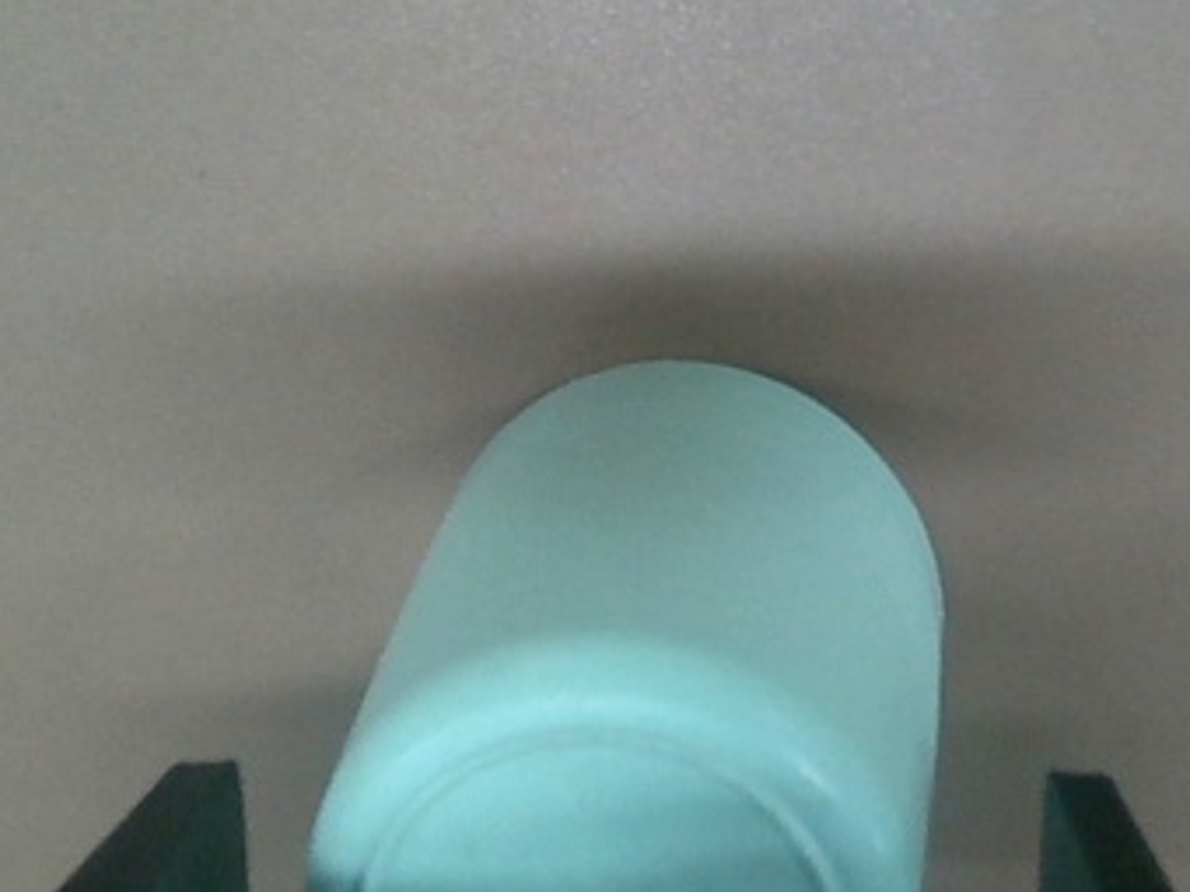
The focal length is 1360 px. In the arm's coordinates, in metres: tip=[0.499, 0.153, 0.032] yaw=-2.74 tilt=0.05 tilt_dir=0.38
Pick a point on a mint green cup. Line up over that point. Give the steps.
Mint green cup: pixel (635, 767)
Where the gripper would land: (658, 805)
Gap right in the image ≈ 0.004 m
Gap up in the image ≈ 0.027 m
Image right, in the arm's axes = (cos(yaw), sin(yaw)) = (cos(-2.74), sin(-2.74)) = (-0.920, -0.391)
Image up, in the arm's axes = (-sin(yaw), cos(yaw)) = (0.391, -0.920)
Move = gap right × image right + gap up × image up = 0.004 × (-0.920, -0.391) + 0.027 × (0.391, -0.920) = (0.007, -0.026) m
New position = tip + move = (0.499, 0.153) + (0.007, -0.026) = (0.506, 0.127) m
Length of the move = √(0.007² + (-0.026)²) = 0.027 m
Lined up before the move (within 0.02 m)? 0.027 ≥ 0.02, so no
